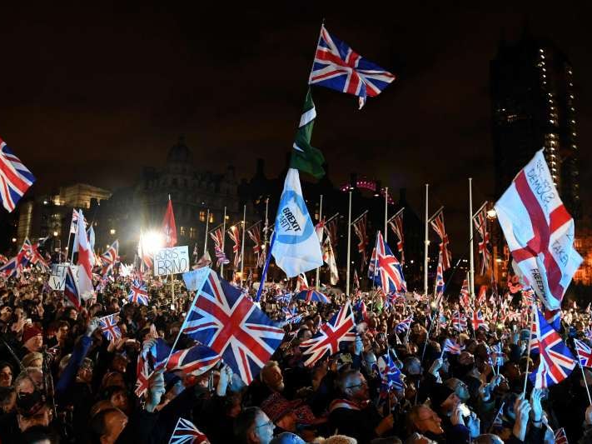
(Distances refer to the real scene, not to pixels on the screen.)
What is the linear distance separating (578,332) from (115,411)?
15.3m

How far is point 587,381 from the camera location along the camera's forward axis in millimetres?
7997

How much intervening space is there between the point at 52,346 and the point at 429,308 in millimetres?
17017

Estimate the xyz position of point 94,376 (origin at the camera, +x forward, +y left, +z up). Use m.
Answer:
(7.61, 3.19, -2.45)

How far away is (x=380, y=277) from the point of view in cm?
1946

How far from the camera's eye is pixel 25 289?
20.0 metres

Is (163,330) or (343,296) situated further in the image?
(343,296)

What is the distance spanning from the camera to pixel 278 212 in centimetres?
800

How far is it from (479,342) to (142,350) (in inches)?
275

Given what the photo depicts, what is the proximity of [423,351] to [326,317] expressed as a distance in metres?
8.34

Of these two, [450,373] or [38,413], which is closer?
[38,413]

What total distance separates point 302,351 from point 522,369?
445 cm

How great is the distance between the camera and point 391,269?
713 inches

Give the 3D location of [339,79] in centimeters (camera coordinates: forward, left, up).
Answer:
(890, -78, 259)

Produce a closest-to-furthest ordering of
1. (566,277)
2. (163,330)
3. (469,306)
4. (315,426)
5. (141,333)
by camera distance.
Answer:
(315,426)
(566,277)
(141,333)
(163,330)
(469,306)

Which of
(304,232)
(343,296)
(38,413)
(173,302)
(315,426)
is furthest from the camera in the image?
(343,296)

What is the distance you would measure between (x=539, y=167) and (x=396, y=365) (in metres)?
3.99

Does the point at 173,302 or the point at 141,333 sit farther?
the point at 173,302

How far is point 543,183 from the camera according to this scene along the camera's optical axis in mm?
7216

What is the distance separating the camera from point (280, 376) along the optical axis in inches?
258

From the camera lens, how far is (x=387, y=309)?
22772 mm

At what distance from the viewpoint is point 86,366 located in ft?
22.1

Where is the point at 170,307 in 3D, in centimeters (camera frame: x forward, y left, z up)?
(1839, 478, -326)
